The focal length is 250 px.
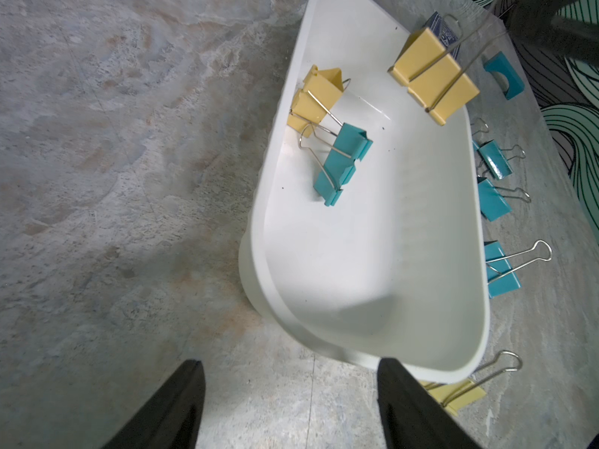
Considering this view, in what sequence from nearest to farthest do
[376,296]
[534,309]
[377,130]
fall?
[376,296]
[377,130]
[534,309]

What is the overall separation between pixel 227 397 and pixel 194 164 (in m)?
0.132

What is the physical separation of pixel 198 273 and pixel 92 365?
0.061 metres

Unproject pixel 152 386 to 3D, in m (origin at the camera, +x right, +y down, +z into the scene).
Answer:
(-0.074, 0.076, 0.122)

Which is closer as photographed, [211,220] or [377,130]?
[211,220]

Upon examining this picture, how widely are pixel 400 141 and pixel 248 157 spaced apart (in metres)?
0.167

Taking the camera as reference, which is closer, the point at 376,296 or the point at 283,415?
the point at 283,415

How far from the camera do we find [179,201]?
15.3cm

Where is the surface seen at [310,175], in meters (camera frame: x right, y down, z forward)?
(0.008, -0.037, 0.207)

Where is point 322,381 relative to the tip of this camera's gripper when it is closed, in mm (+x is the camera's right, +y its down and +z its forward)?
(18, 45, 71)

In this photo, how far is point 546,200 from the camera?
44.5cm

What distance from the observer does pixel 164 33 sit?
0.180 m

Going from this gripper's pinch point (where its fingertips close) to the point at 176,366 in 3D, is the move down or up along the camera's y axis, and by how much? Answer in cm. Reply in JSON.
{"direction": "down", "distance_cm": 1.8}

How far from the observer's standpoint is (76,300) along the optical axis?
0.117 m

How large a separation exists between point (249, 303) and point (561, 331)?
16.96 inches

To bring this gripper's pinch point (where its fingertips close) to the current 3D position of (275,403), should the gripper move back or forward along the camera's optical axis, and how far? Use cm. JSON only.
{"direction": "forward", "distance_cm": 5.4}

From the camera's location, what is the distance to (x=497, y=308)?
28.9cm

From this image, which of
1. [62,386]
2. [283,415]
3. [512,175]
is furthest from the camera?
[512,175]

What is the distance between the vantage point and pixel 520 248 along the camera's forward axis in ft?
1.164

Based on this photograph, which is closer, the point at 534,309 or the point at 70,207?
the point at 70,207

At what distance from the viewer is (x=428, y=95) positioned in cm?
17.0

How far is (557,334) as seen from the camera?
338 mm

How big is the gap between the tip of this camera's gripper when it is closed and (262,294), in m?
0.029

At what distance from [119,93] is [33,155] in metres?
0.057

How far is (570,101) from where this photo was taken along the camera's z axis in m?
0.562

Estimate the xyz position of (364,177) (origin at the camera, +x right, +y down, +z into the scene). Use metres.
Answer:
(0.059, -0.040, 0.235)

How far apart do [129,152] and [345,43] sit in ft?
0.662
